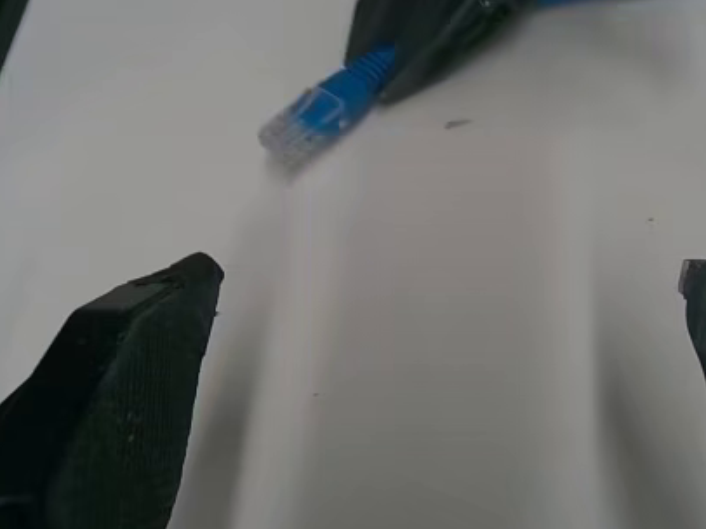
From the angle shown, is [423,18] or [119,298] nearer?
[119,298]

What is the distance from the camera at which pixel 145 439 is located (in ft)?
0.259

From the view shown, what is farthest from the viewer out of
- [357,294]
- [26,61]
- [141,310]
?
[26,61]

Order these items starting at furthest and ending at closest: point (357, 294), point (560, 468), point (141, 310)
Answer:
point (357, 294) > point (560, 468) > point (141, 310)

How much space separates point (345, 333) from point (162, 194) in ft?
0.215

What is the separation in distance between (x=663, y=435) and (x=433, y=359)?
47 mm

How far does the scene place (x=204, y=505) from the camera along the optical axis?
0.458 feet

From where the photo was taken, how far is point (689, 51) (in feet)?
0.558

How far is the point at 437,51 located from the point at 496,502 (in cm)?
10.5

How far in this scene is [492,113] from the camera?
172mm

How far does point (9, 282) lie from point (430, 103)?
4.57 inches

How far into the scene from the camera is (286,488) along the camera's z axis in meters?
0.138

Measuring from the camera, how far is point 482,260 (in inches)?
6.07

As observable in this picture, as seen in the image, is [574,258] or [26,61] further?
[26,61]

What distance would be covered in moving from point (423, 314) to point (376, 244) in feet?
0.070

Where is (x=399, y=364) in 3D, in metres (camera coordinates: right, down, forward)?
(0.010, 0.021, 0.146)

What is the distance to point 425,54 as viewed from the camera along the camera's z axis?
16.7cm

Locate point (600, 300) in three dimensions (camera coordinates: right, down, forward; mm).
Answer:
(53, 8, 145)

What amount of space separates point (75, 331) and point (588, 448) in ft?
0.319

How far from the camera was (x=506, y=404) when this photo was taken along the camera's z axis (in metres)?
0.138

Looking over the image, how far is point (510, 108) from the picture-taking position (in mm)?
172

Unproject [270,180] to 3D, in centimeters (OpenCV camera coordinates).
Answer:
(-2.1, -2.2, 17.6)
